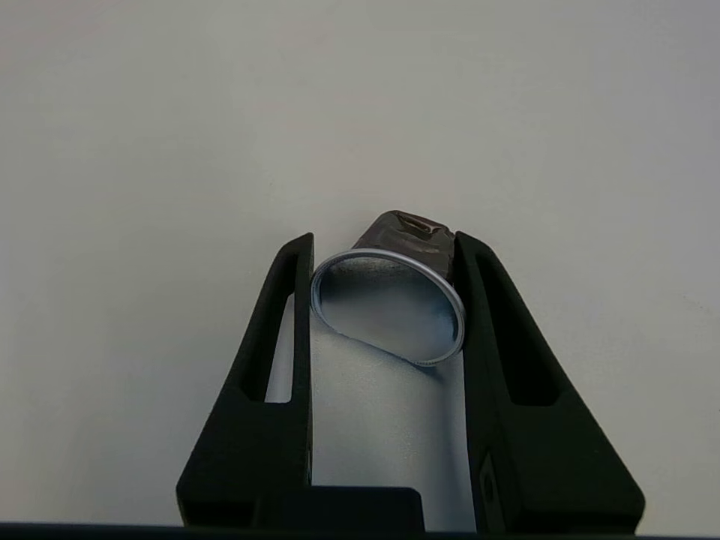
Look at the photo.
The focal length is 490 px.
distance from camera to the spot at pixel 696,346?
(a) 15.7cm (b) 9.9cm (c) 24.7cm (d) 39.1cm
(a)
Who is nearer to the camera, the spot at pixel 19,226 or the spot at pixel 394,109?
(a) the spot at pixel 19,226 (b) the spot at pixel 394,109
(a)
I'm checking: the spot at pixel 686,480 further than 25cm from the camera?
(a) Yes (b) No
(b)
What is the distance between the camera and the spot at pixel 118,340?
(a) 25.2cm (b) 14.4cm
(b)
Work out how far the spot at pixel 691,412 is from the camera's viewpoint.
(a) 30.0cm (b) 14.8cm (c) 123.2cm (d) 60.8cm
(b)
